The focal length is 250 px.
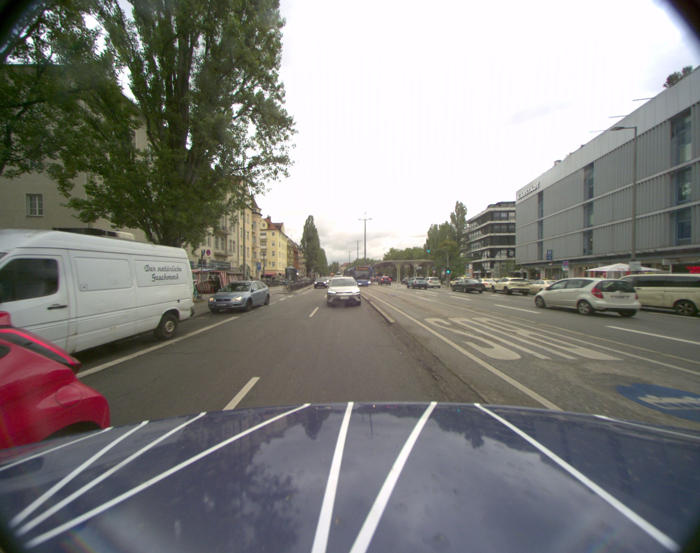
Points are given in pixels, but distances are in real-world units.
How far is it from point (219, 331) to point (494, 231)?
263ft

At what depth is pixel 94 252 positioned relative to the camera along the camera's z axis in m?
4.73

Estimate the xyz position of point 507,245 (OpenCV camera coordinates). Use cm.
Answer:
(4470, -961, 7041)

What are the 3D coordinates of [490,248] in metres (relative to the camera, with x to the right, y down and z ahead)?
(40.67, -8.98, 71.73)

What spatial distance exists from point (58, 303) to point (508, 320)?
12196mm

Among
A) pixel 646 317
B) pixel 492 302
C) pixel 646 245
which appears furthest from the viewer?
pixel 646 245

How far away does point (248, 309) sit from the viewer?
38.2ft

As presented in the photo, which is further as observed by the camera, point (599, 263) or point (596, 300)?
point (599, 263)

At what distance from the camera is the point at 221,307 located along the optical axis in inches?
425

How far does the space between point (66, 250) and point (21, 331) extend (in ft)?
4.62

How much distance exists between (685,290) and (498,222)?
6813 centimetres

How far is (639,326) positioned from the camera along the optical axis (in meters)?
8.82

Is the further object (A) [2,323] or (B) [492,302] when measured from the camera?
(B) [492,302]

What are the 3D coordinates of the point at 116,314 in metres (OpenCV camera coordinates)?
(-4.81, 0.71, 5.03)

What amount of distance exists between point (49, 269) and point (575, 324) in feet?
45.5

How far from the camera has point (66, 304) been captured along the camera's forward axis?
4142 millimetres

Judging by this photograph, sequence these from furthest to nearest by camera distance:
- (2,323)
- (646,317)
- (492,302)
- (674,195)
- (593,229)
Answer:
1. (593,229)
2. (674,195)
3. (492,302)
4. (646,317)
5. (2,323)

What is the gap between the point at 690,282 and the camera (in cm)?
1053

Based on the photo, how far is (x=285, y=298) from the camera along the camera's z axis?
63.5 feet

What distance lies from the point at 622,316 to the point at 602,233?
34503 millimetres

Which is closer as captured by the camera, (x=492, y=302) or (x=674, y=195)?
(x=492, y=302)

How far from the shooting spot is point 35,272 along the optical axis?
13.1 feet

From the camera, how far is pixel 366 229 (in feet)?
182
